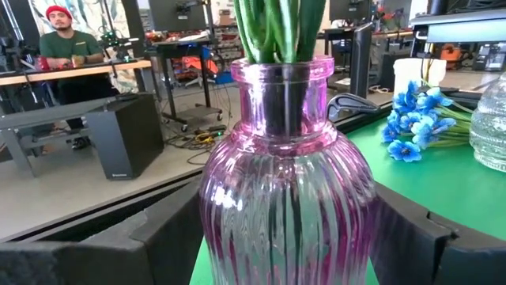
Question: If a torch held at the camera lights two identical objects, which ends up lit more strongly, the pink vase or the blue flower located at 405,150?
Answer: the pink vase

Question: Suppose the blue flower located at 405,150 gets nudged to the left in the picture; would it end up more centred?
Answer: yes

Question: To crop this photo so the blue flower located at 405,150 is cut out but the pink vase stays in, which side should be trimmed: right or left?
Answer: right

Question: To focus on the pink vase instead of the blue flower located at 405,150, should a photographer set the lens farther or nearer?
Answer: nearer

